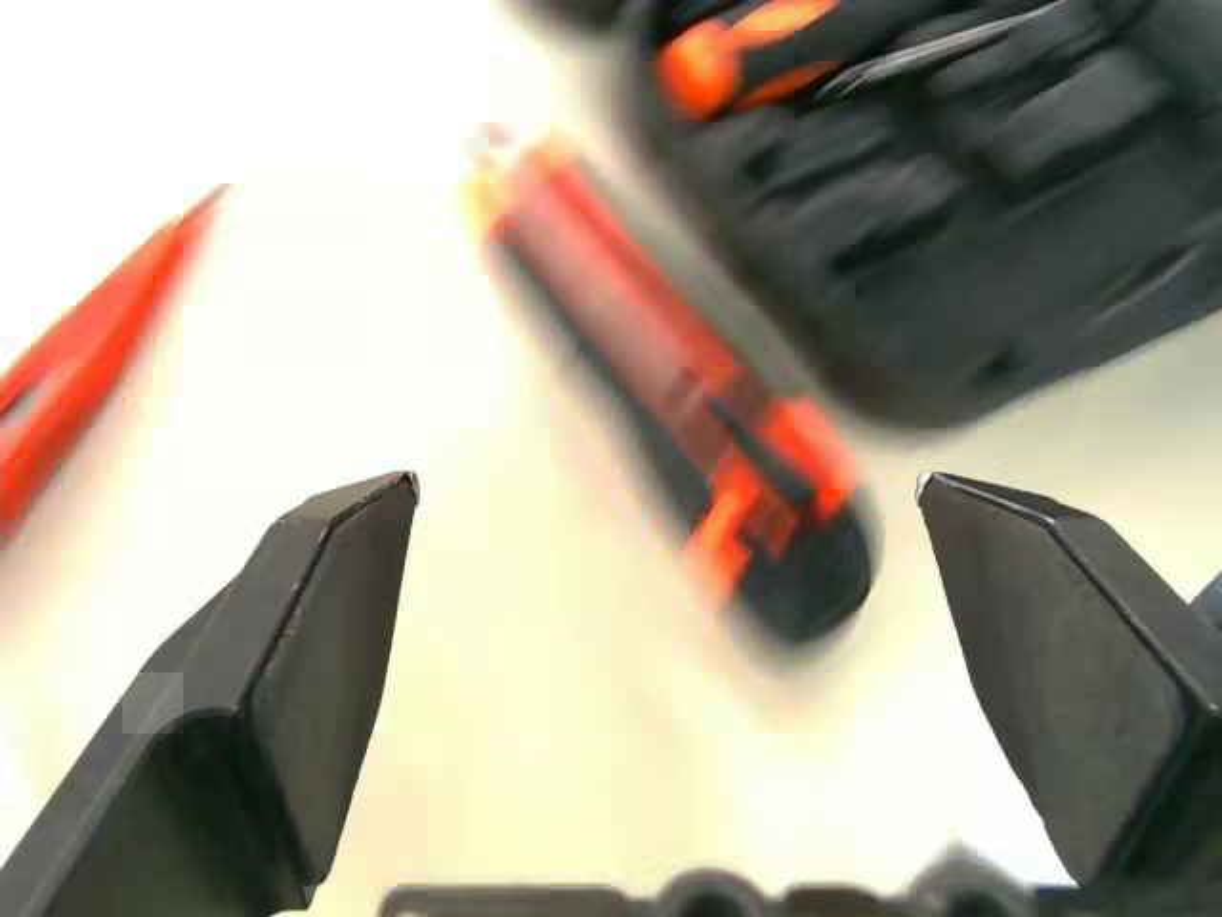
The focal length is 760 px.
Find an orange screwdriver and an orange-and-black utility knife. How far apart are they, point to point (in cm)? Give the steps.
Orange screwdriver: pixel (753, 56), depth ≈ 18.3 cm
Orange-and-black utility knife: pixel (757, 472), depth ≈ 14.3 cm
Gap across the image ≈ 10.1 cm
Depth gap = 18.3 - 14.3 = 4.0 cm
Distance = sqrt(gap across the image^2 + depth gap^2) = sqrt(10.1^2 + 4.0^2) = 10.9 cm
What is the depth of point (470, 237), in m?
0.18
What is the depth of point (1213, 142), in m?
0.21
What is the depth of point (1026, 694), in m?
0.08
